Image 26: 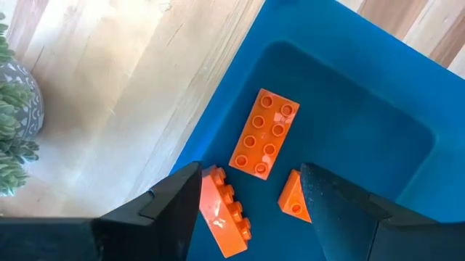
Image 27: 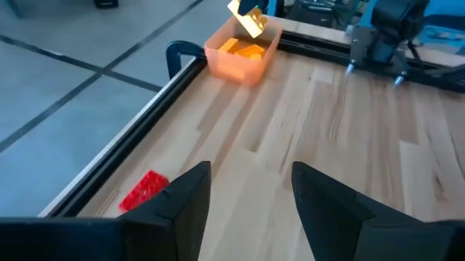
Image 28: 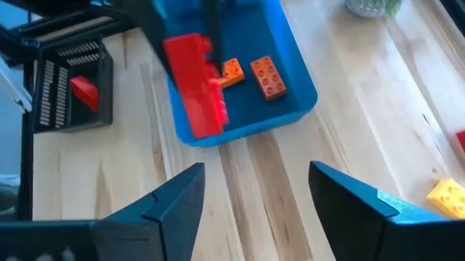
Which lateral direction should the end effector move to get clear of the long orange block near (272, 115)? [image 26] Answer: Left
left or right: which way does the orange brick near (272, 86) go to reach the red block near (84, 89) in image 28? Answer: Left
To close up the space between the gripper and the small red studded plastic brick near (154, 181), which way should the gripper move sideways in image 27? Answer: Left
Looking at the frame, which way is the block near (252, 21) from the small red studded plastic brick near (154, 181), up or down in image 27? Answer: Up
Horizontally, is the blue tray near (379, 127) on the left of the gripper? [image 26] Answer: No
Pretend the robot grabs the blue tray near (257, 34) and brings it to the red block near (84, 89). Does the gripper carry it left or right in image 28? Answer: Left
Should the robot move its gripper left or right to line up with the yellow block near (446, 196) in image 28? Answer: Right
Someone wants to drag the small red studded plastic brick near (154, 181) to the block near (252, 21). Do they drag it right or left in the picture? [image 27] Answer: Right
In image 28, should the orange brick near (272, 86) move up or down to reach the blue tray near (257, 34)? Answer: Up
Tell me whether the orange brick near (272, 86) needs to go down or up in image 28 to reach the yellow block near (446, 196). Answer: Down
